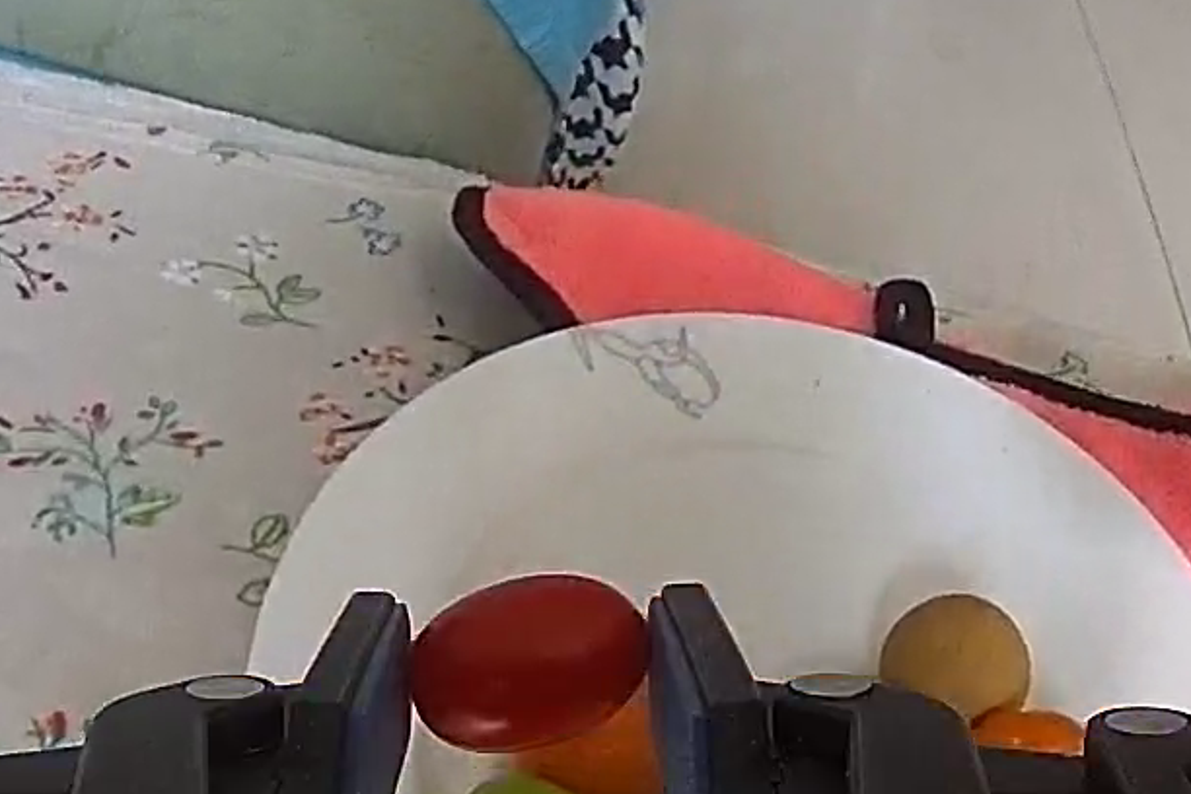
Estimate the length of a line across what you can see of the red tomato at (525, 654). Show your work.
True size ≈ 1.7 cm
Opposite edges: (506, 580), (549, 741)
Size in pixels = √((549 - 506)² + (741 - 580)²) = 167 px
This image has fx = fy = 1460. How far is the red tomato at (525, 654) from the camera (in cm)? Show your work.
Depth = focal length × true size / size in pixels = 1460 × 1.7 / 167 = 14.9 cm
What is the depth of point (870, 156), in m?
1.096
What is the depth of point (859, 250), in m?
0.995
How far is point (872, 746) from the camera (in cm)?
9.5
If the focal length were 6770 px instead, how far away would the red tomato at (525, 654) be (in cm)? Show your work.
Depth = focal length × true size / size in pixels = 6770 × 1.7 / 167 = 68.9 cm
